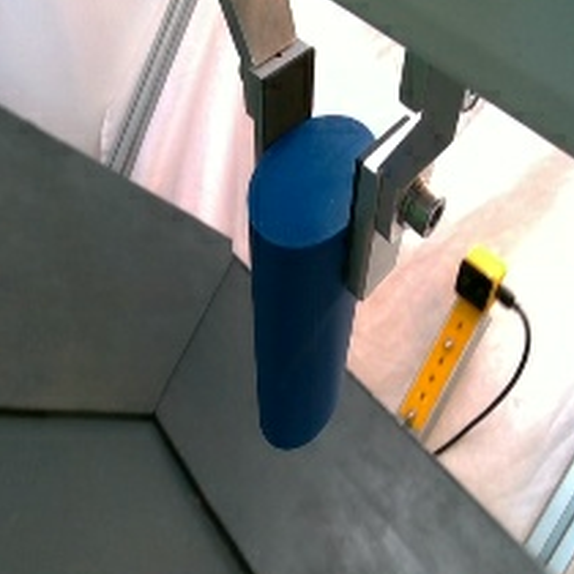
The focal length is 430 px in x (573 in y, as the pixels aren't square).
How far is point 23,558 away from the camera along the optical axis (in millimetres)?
280

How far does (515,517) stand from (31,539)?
48.2 cm

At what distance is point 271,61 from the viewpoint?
0.435 feet

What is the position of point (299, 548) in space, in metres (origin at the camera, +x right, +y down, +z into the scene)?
(0.012, 0.185, 0.395)

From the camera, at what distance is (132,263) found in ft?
1.61

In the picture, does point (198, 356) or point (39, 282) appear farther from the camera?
point (198, 356)

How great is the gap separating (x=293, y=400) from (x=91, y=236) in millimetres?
366

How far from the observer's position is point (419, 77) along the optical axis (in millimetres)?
99

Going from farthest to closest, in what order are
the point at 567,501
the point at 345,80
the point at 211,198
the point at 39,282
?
1. the point at 211,198
2. the point at 345,80
3. the point at 567,501
4. the point at 39,282

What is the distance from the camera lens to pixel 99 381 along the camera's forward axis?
43.6 cm

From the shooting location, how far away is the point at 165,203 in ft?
1.79

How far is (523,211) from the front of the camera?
52.6 cm

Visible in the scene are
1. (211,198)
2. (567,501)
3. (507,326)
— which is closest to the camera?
(567,501)

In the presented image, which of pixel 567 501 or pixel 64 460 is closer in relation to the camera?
pixel 64 460

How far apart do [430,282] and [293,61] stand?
18.79 inches

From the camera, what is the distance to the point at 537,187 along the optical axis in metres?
0.52

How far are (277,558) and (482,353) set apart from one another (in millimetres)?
316

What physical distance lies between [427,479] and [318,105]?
1.602 feet

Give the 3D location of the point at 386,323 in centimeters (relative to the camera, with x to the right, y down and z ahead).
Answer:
(13.9, 3.9, 59.3)

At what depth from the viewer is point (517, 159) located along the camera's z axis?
0.54 meters

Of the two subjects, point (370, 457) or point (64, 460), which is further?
point (370, 457)

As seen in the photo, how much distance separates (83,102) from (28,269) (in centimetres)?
65.5

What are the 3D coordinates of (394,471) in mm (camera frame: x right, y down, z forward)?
(113, 145, 439)
